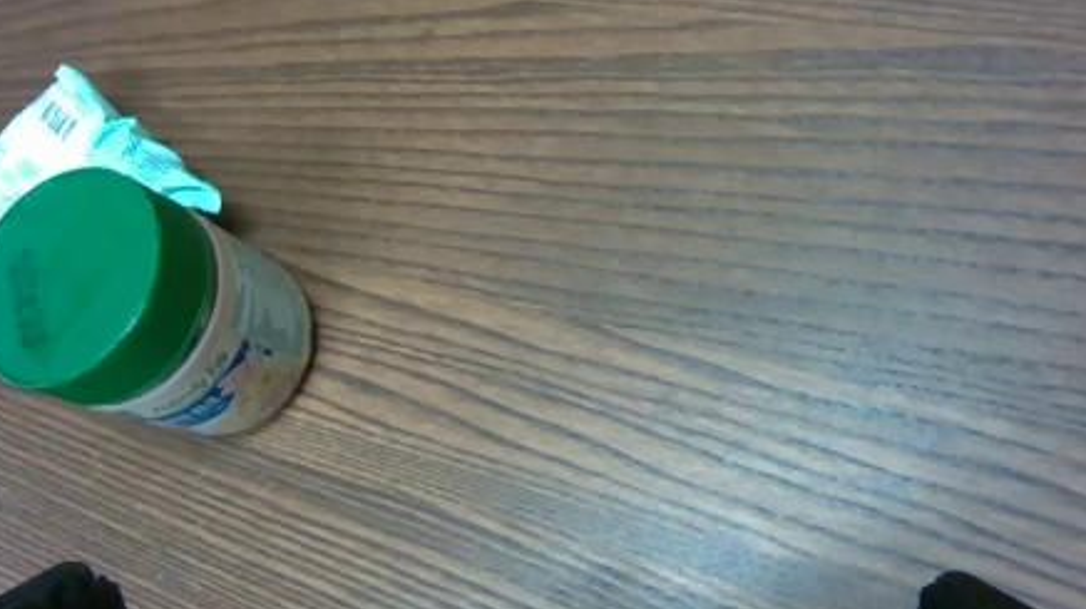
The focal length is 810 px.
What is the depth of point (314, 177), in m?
0.316
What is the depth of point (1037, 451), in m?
0.221
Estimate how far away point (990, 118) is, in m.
0.252
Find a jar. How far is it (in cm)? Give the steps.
Position in the image: (137, 319)
Edges: (115, 410), (172, 201)
Size in the image = √((172 - 115)² + (410 - 201)²) = 217 px
Actual size ≈ 6.1 cm
Distance = focal length × actual size / size in the image = 810 × 6.1 / 217 = 22.8 cm
